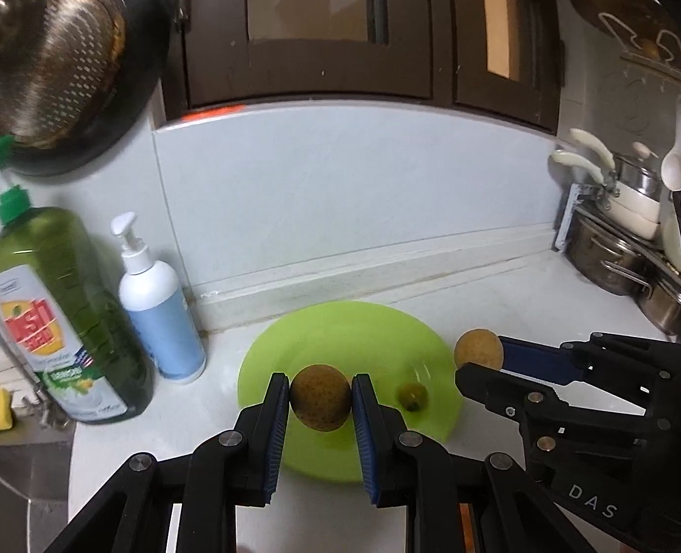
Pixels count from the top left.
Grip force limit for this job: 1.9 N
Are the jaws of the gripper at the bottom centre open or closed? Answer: The jaws are partly open, closed around a round brown object held between them.
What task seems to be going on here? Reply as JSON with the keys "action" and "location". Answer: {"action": "moving round fruit-like items with grippers", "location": "kitchen counter"}
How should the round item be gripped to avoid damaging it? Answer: Gently, without squeezing hard
Does the white pump bottle at (158, 311) appear deeper in the image than the brown round fruit at (321, 394)? (Y/N) Answer: Y.
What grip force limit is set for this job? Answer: The grip force limit is set at 1.9 N.
